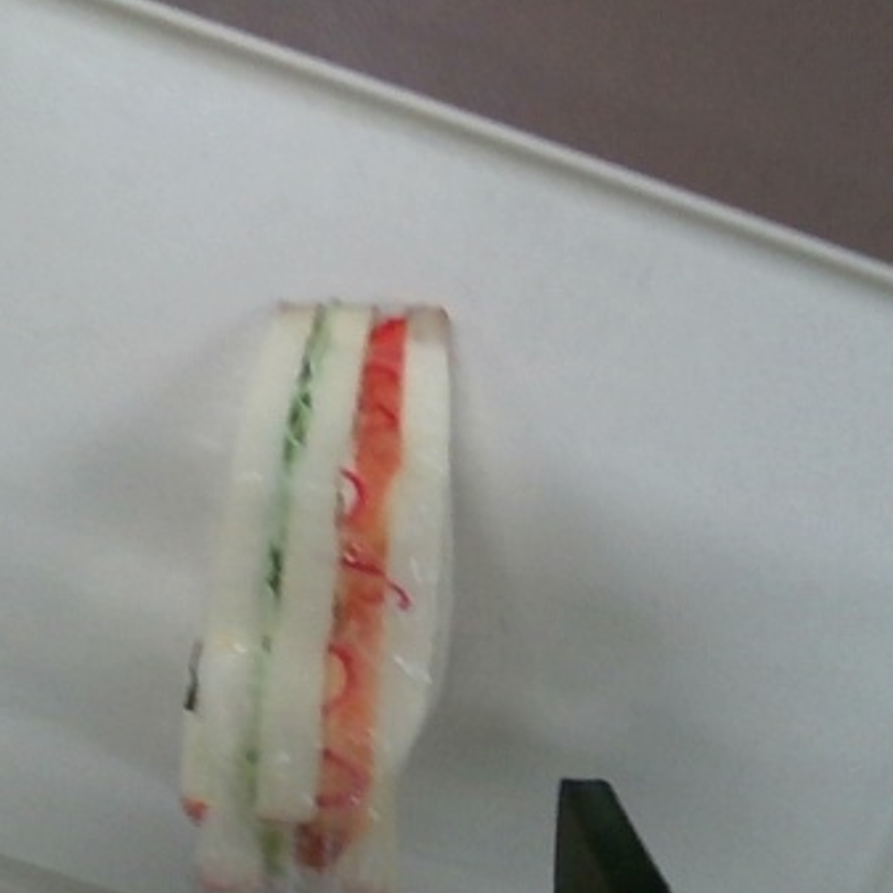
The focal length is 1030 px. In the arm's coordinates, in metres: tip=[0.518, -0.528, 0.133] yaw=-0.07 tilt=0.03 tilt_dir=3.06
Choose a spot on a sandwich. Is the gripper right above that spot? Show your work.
Sandwich: at (319, 610)
Going straight down, the gripper lands at: (292, 649)
Gap right in the picture ≈ 0.006 m
Gap up in the picture ≈ 0.007 m
Picture right, in the arm's axes = (cos(yaw), sin(yaw)) = (cos(-0.07), sin(-0.07)) = (0.998, -0.070)
Picture up, in the arm's axes = (-sin(yaw), cos(yaw)) = (0.070, 0.998)
Move = gap right × picture right + gap up × picture up = 0.006 × (0.998, -0.070) + 0.007 × (0.070, 0.998) = (0.006, 0.007) m
Target = tip + move = (0.518, -0.528) + (0.006, 0.007) = (0.524, -0.521) m
Distance to move = √(0.006² + 0.007²) = 0.009 m
Lined up (within 0.02 m)? 0.009 < 0.02, so yes
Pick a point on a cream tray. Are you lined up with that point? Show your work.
Cream tray: at (809, 504)
Going straight down, the gripper lands at: (292, 649)
Gap right in the picture ≈ 0.140 m
Gap up in the picture ≈ 0.020 m
Picture right, in the arm's axes = (cos(yaw), sin(yaw)) = (cos(-0.07), sin(-0.07)) = (0.998, -0.070)
Picture up, in the arm's axes = (-sin(yaw), cos(yaw)) = (0.070, 0.998)
Move = gap right × picture right + gap up × picture up = 0.140 × (0.998, -0.070) + 0.020 × (0.070, 0.998) = (0.141, 0.010) m
Target = tip + move = (0.518, -0.528) + (0.141, 0.010) = (0.659, -0.518) m
Distance to move = √(0.141² + 0.010²) = 0.141 m
Lined up (within 0.02 m)? 0.141 ≥ 0.02, so no
